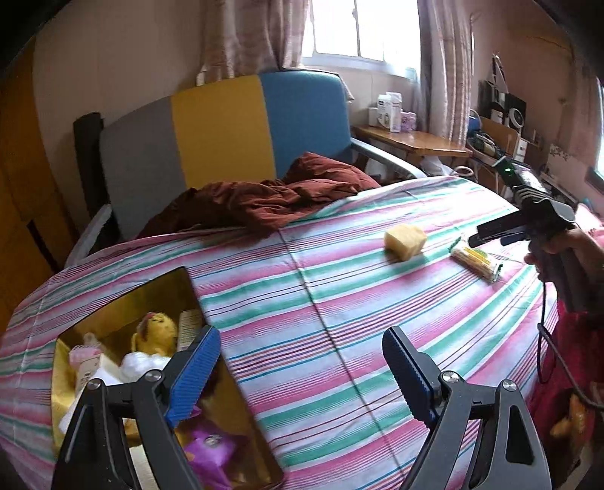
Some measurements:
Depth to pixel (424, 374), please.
The depth is 7.3cm.
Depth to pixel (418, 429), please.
The depth is 16.3cm.
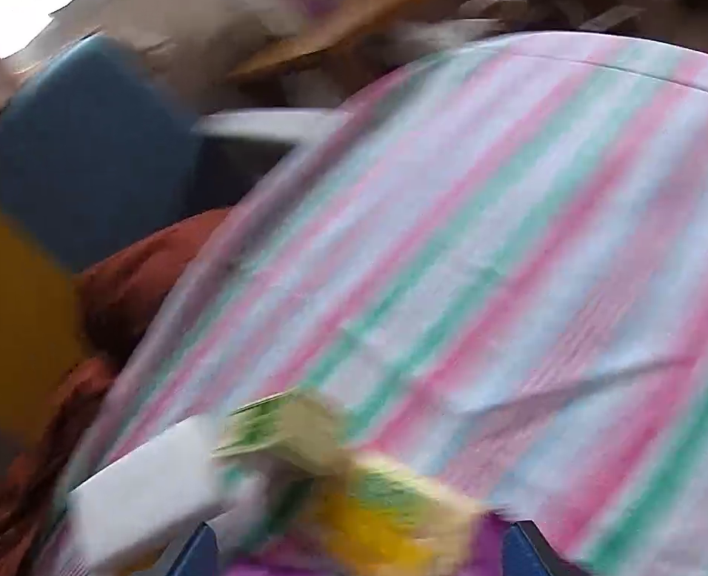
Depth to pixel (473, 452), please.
The depth is 18.7cm.
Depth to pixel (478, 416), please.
The depth is 19.6cm.
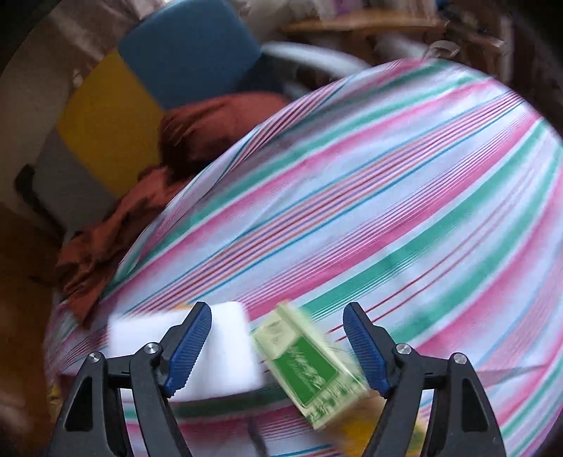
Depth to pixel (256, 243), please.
The depth is 18.2cm.
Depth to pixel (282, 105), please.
The depth is 38.1cm.
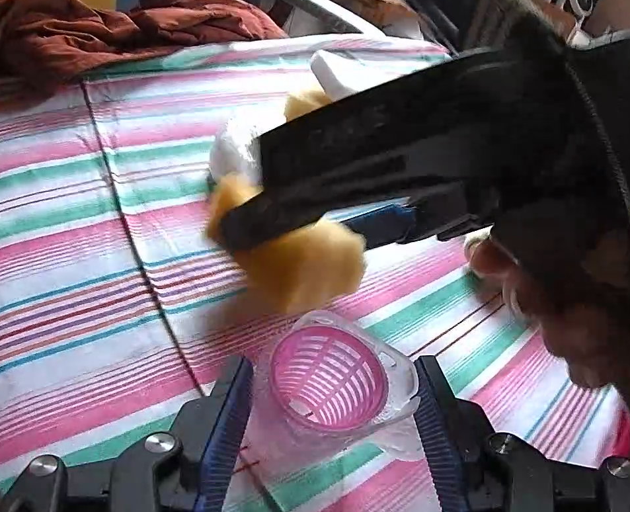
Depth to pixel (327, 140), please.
The depth is 11.0cm.
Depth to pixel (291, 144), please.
The depth is 11.5cm.
